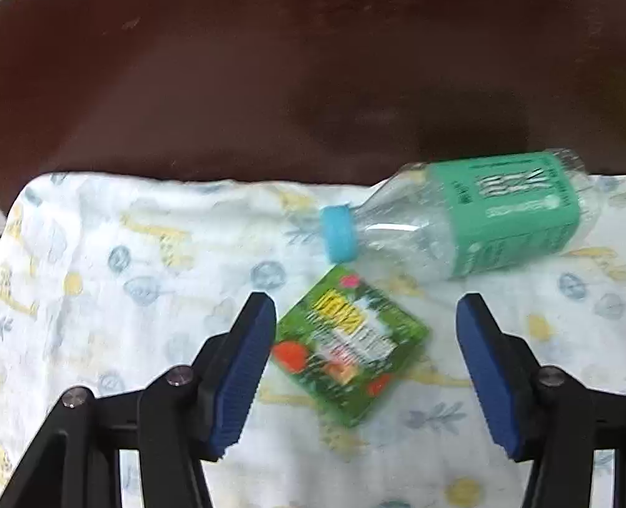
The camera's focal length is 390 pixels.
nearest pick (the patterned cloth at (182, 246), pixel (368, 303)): Pixel (368, 303)
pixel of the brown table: (370, 58)
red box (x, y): Not in frame
